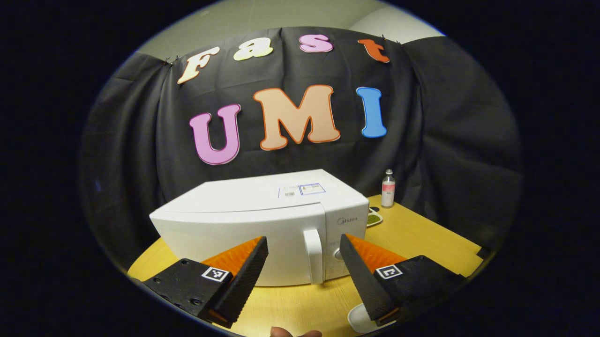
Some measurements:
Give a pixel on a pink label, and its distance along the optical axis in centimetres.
x=387, y=188, 51.7 cm
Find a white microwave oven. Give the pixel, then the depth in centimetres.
x=263, y=224, 17.4 cm
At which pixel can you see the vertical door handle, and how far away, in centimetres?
x=313, y=255, 17.3 cm
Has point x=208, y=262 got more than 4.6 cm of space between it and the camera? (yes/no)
Yes.
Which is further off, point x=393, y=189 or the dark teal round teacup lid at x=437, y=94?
This image doesn't seem to have a dark teal round teacup lid in it.
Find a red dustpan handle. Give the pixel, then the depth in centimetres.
I don't see a red dustpan handle.
